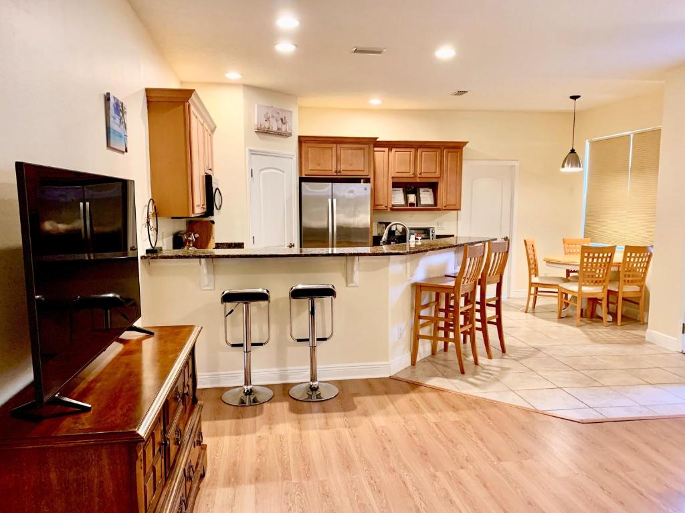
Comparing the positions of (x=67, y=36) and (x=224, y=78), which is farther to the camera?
(x=224, y=78)

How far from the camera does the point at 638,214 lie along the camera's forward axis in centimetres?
575

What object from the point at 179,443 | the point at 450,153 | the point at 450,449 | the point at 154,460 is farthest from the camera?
the point at 450,153

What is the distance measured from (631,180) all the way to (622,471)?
4588 mm

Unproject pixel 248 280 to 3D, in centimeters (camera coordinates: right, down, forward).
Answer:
(-71, 18, 346)

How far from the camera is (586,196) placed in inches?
265

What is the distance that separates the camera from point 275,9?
3.10 metres

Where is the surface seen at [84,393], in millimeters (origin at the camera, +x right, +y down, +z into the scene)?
(-846, 451, 1504)

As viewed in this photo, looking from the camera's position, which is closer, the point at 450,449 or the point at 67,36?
the point at 67,36

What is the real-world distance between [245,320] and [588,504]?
2216mm

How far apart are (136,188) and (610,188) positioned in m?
5.95

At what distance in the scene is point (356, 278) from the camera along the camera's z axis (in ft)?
11.7

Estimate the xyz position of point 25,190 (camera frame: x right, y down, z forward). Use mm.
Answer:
(-830, -173, 1202)

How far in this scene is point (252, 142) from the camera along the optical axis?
517 cm

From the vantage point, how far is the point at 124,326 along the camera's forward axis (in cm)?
192

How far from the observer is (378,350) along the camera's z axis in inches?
146

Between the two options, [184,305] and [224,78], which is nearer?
[184,305]

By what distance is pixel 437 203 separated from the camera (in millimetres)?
6551

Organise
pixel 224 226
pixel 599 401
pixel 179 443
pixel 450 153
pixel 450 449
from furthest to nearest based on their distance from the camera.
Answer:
pixel 450 153
pixel 224 226
pixel 599 401
pixel 450 449
pixel 179 443

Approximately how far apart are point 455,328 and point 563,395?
91cm

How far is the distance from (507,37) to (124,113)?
9.46 feet

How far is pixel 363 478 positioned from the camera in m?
2.35

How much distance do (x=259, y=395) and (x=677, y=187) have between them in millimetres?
4223
